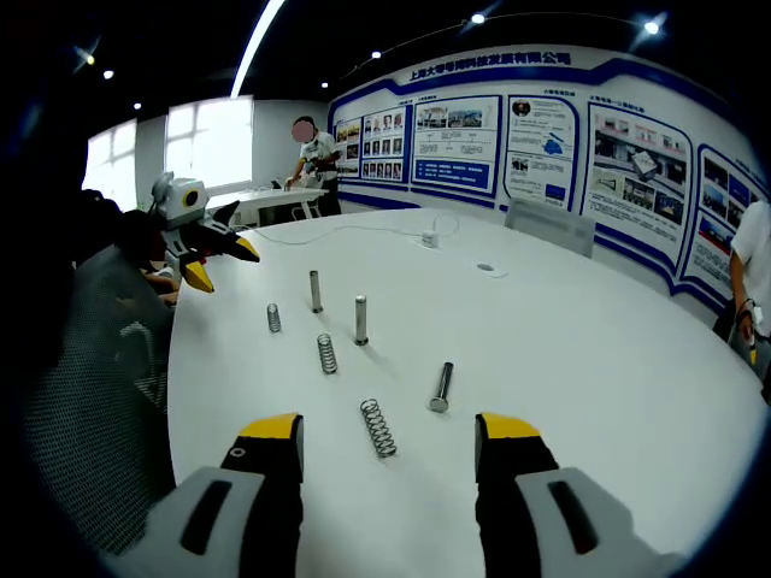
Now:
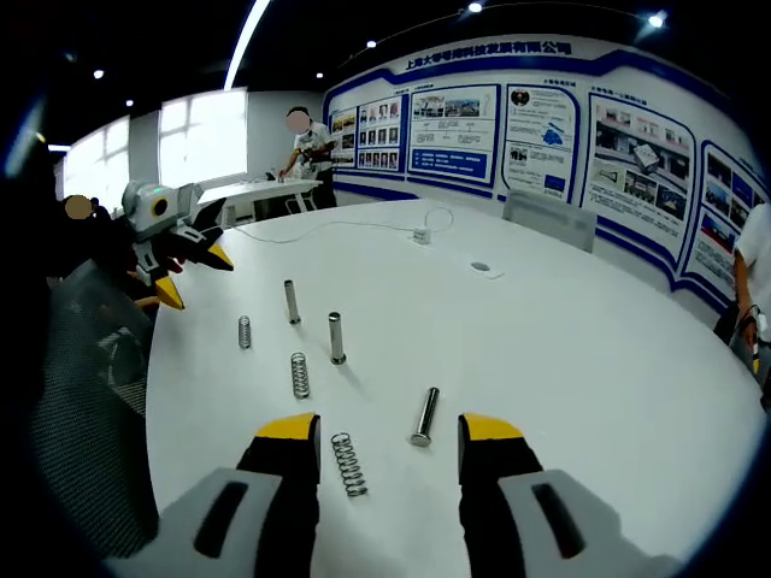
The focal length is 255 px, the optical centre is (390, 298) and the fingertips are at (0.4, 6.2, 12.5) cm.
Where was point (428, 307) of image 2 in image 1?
[439, 300]
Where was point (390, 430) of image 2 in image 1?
[412, 398]
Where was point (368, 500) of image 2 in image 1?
[394, 462]
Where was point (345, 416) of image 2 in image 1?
[370, 387]
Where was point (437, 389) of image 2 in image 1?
[451, 364]
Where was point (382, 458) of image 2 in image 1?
[405, 422]
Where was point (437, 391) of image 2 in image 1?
[451, 365]
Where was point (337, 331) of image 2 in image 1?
[362, 316]
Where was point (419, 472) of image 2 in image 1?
[438, 436]
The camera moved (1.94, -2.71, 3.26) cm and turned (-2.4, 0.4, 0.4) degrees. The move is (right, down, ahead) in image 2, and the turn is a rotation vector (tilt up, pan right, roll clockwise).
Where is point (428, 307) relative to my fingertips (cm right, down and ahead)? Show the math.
Same point in image 1: (439, 300)
Lens distortion: small
With the camera's turn undone = (439, 300) rotated by (2.4, -0.4, -0.4) degrees = (437, 289)
Shift in y = 289 − 307 = -18 px
Pixels from centre = 289 − 298 = -9 px
Depth = (focal length × move down − pixels from centre × move ahead) ÷ shift = (255 × (-2.71) − (-9) × 3.26) ÷ (-18) = (-691.05 − (-29.34)) ÷ (-18) = -661.71 ÷ (-18) = 36.8 cm
Right of the camera = (x − centre x) × depth ÷ focal length = (428 − 390) × 36.8 ÷ 255 = 5.5 cm
Down from the camera = (y − centre y) × depth ÷ focal length = (307 − 298) × 36.8 ÷ 255 = 1.3 cm
From the fingertips = (right, down, depth) − fingertips = (5.5, 1.3, 36.8) − (0.4, 6.2, 12.5) = (5.1, -4.9, 24.3) cm
Between the fingers? no
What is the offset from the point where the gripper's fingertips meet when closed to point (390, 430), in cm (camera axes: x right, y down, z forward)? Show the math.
Same point in image 1: (412, 398)
Lens distortion: too large to triangulate
Depth by eye ≈ 19.3 cm
Right of the camera ≈ 0.0 cm
Down from the camera ≈ 11.0 cm
From the fingertips = (right, down, depth) − fingertips = (0.0, 11.0, 19.3) − (0.4, 6.2, 12.5) = (-0.4, 4.8, 6.8) cm
Between the fingers? no
